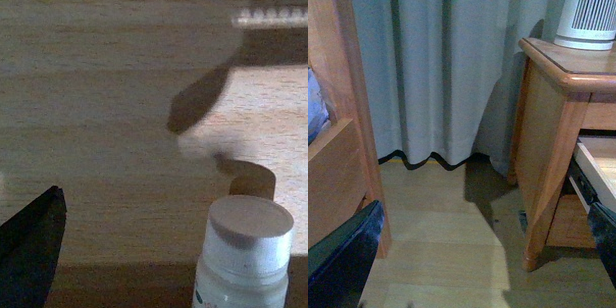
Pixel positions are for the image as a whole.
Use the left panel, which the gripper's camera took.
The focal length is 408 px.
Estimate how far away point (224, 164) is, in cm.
13.4
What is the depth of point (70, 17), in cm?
11.8
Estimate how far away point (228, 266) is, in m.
0.117
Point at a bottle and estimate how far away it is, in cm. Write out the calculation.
Pixel: (244, 271)
Edge pixels: (196, 270), (288, 281)
Size in pixels = sqrt((288 - 196)^2 + (281 - 270)^2) = 93 px
Actual size ≈ 2.8 cm
Depth = focal length * actual size / size in pixels = 408 * 2.8 / 93 = 12.3 cm
